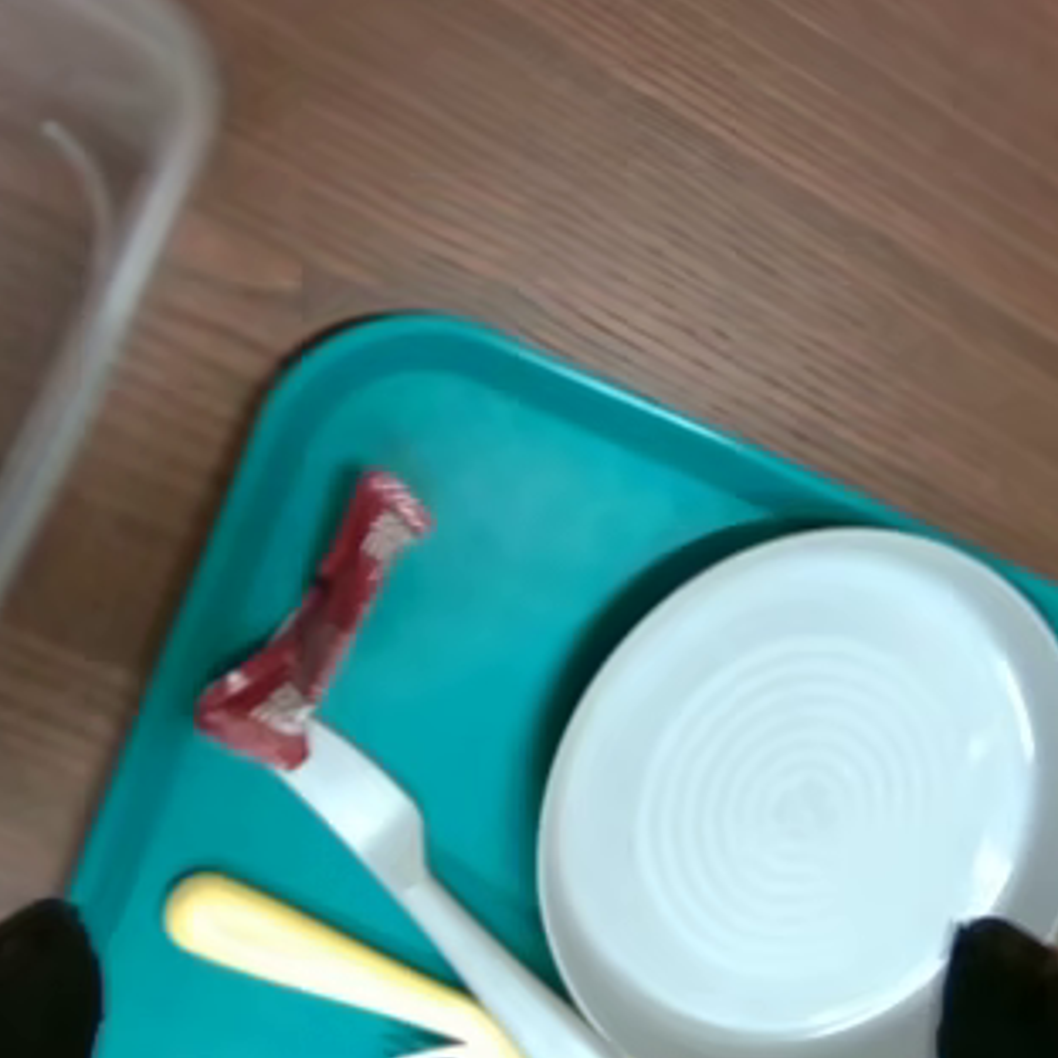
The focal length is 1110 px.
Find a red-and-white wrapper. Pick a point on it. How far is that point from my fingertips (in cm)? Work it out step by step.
Where the fingertips would meet: pixel (512, 959), depth ~ 9.5 cm
Red-and-white wrapper: pixel (259, 703), depth ~ 29.4 cm
Forward = object depth - fingertip depth = 29.4 - 9.5 = 19.9 cm
Right of the fingertips ~ -7.0 cm
Down from the fingertips ~ 0.2 cm
Straight-line distance = sqrt(forward**2 + right**2 + down**2) = sqrt(19.9**2 + (-7.0)**2 + 0.2**2) = 21.1 cm
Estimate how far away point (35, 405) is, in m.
0.29
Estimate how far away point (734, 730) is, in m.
0.34
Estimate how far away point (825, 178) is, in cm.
32.9
